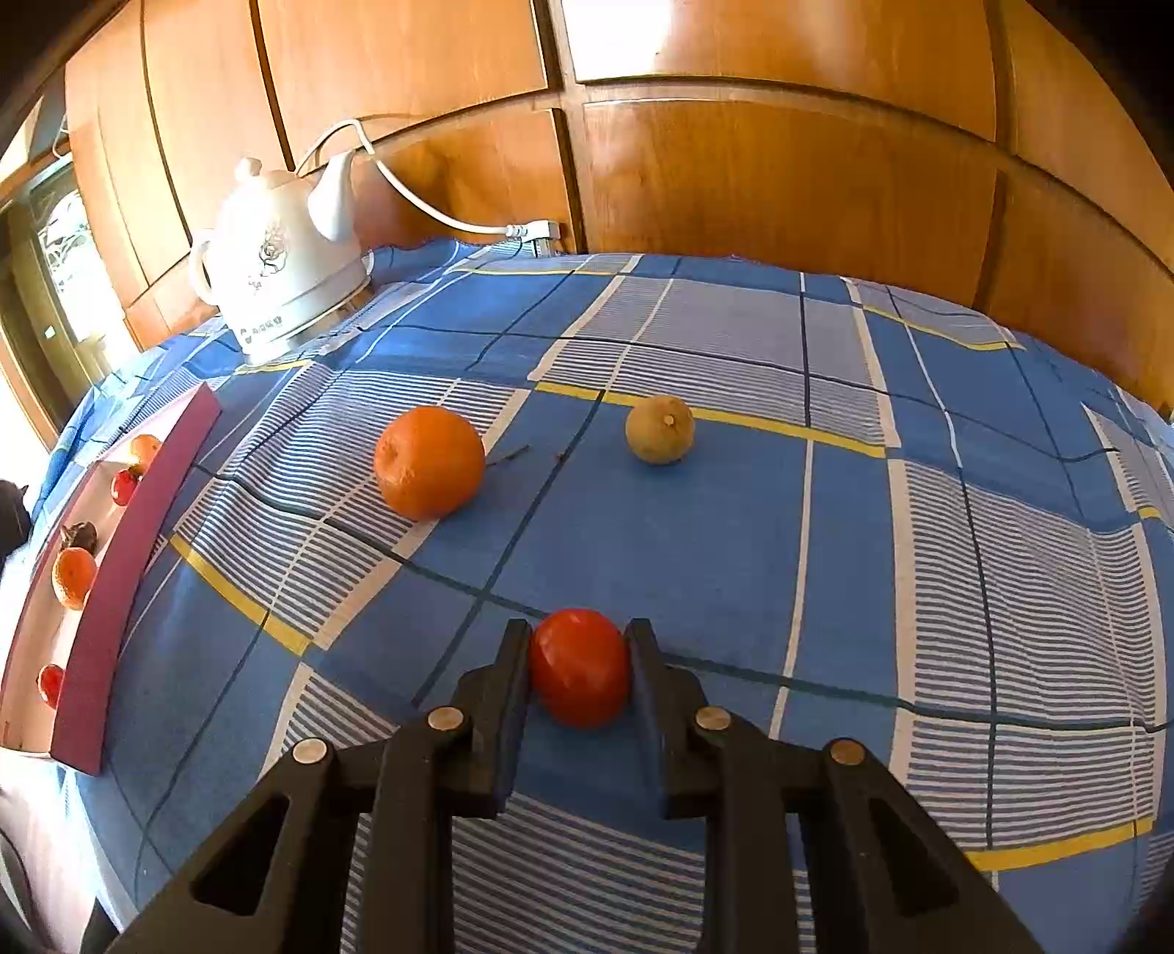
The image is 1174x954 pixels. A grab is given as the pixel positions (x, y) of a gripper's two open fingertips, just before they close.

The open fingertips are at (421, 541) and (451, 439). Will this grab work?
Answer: Yes

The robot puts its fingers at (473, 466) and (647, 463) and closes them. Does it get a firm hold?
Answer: No

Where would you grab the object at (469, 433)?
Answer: [[355, 492], [535, 478]]

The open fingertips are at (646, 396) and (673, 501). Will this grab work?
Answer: Yes

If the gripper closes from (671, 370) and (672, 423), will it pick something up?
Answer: No

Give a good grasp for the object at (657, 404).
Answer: [[608, 478], [707, 412]]

